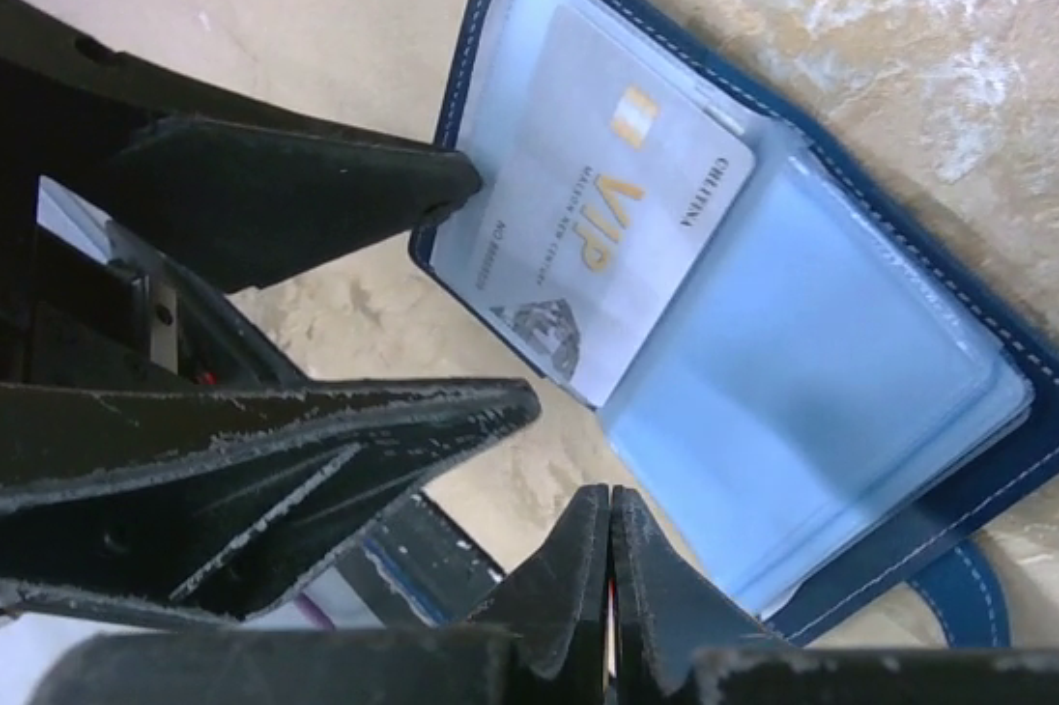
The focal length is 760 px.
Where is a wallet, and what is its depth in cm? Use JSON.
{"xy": [824, 398], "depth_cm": 15.3}
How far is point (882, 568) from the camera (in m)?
0.162
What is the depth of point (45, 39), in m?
0.145
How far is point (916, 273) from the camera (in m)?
0.131
